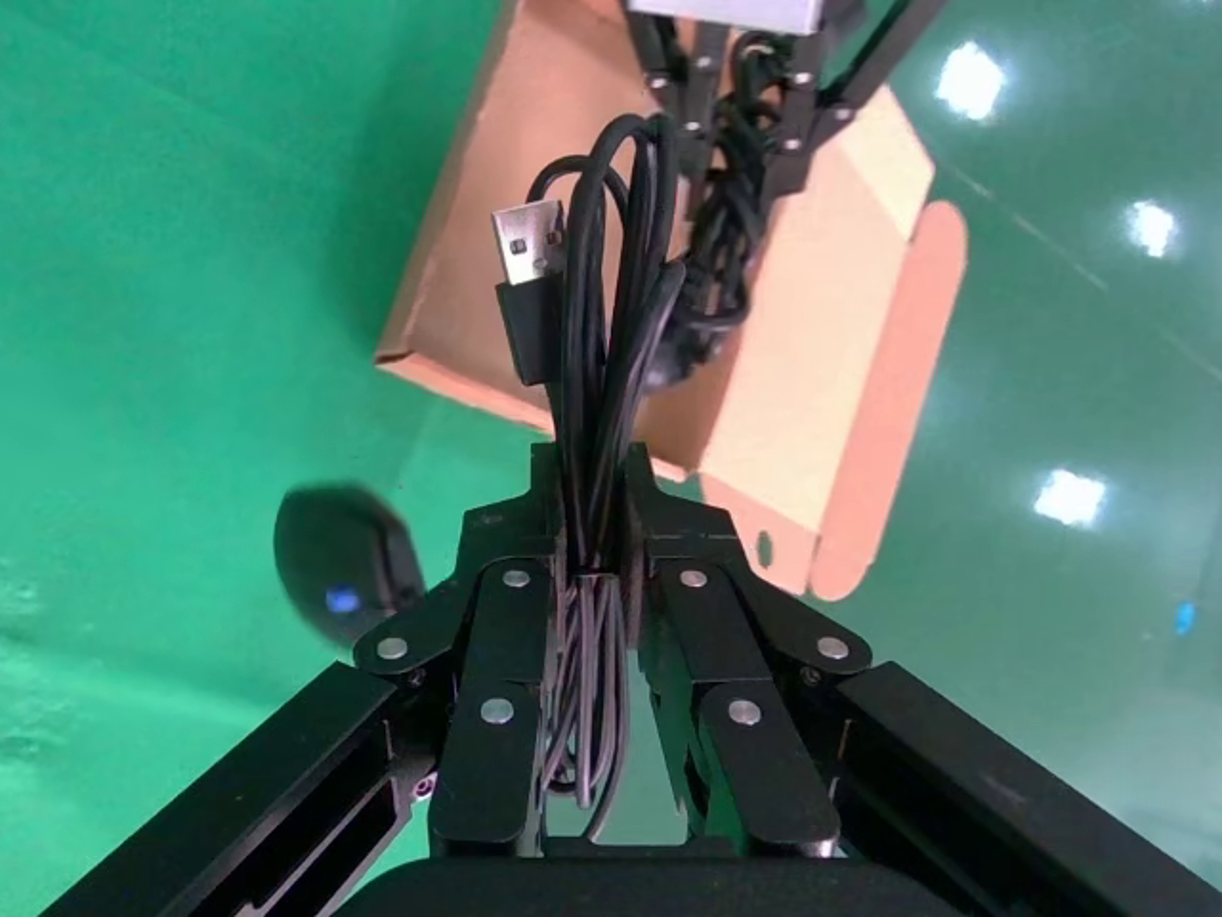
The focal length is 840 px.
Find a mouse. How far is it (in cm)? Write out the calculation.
Pixel: (342, 543)
Opposite edges: (286, 591), (397, 517)
Apparent span = sqrt((397 - 286)^2 + (591 - 517)^2) = 133 px
Physical span ≈ 6.6 cm
Depth = focal length * physical span / apparent span = 840 * 6.6 / 133 = 41.7 cm
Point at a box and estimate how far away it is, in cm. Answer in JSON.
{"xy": [791, 419], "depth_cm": 53.5}
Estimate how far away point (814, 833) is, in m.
0.074
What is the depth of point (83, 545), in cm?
37.2
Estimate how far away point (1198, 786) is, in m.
0.864
